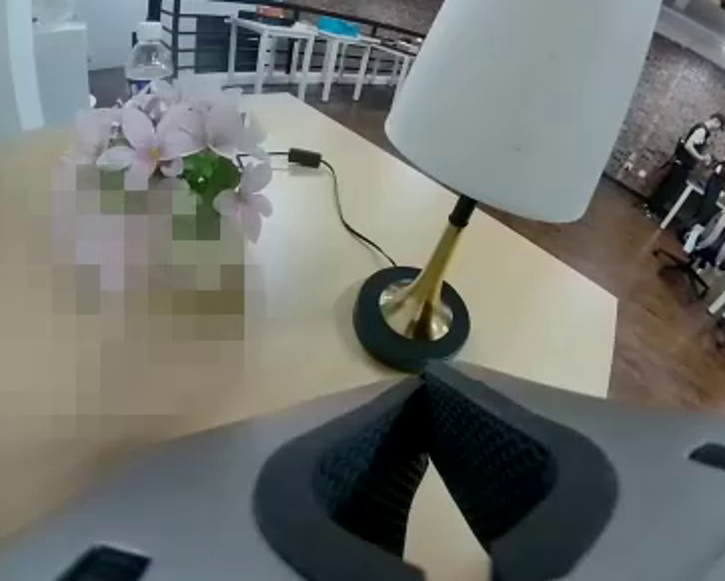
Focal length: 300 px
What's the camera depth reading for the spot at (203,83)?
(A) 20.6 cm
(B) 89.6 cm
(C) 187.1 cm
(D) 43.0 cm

A

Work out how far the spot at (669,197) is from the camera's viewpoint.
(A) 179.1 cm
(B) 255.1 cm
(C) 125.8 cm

B

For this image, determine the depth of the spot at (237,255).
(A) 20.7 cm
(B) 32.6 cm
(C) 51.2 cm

B

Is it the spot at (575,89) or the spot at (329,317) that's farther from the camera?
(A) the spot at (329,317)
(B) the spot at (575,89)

A

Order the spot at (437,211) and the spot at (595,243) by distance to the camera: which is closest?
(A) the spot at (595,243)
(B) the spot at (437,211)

B

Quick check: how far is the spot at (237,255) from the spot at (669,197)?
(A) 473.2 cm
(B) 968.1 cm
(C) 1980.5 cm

A

